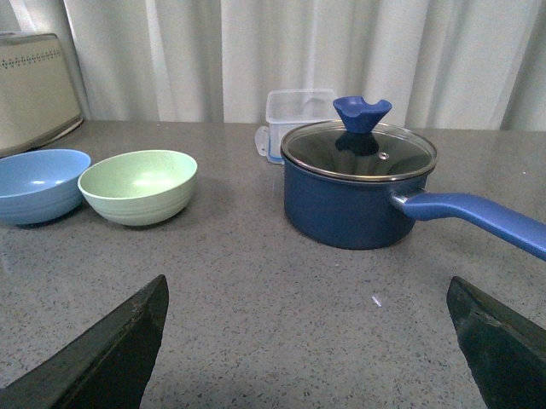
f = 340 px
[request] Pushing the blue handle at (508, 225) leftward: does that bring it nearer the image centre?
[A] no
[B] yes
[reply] [B]
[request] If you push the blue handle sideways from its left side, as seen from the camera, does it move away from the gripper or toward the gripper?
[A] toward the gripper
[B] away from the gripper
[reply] [B]
